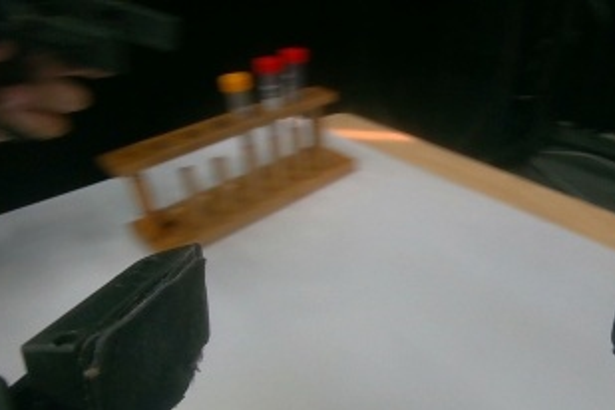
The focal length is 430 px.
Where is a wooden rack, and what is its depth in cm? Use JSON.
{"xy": [217, 209], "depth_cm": 42.0}
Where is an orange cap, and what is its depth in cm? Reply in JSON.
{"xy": [233, 82], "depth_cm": 39.4}
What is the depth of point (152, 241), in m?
0.382
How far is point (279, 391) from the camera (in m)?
0.277
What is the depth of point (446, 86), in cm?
153.6
